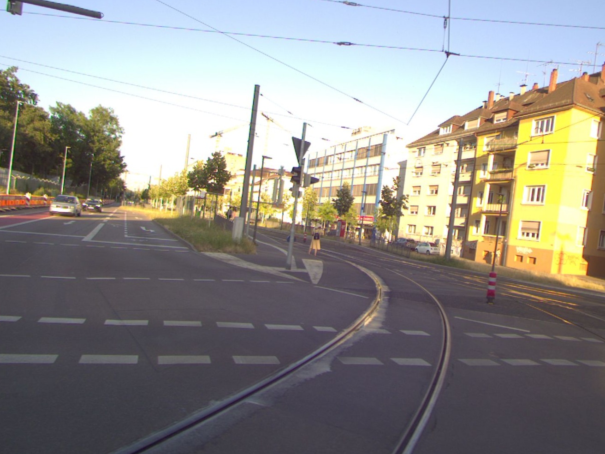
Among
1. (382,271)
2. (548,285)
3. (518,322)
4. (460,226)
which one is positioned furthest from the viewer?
(460,226)

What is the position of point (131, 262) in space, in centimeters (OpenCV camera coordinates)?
(-447, 91, 1248)

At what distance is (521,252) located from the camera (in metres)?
42.9

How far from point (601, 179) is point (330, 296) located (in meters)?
42.1

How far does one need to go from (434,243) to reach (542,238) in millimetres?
14342

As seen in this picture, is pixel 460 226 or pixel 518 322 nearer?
pixel 518 322

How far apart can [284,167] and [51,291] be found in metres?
21.4

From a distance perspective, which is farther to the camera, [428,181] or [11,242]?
[428,181]

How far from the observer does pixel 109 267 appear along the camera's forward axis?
11.1 meters

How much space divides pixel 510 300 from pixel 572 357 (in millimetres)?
6778

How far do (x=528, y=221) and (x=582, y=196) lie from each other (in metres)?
5.17

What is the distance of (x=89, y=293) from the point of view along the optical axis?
307 inches

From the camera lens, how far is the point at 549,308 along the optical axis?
12.1 meters

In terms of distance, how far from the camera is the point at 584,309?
13.1 m

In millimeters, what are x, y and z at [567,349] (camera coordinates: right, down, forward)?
(4347, 1928, 7055)

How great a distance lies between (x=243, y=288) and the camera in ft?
32.2

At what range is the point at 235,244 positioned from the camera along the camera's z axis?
19.6 meters

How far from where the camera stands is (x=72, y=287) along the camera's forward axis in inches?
322

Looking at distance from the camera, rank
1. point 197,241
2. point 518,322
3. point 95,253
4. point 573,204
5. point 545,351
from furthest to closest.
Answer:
point 573,204, point 197,241, point 95,253, point 518,322, point 545,351

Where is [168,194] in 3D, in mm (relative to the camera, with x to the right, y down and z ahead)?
(-19742, -4670, 70271)

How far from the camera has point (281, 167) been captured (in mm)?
28217

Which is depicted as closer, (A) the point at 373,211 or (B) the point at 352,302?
(B) the point at 352,302

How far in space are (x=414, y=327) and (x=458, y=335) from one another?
0.72 m
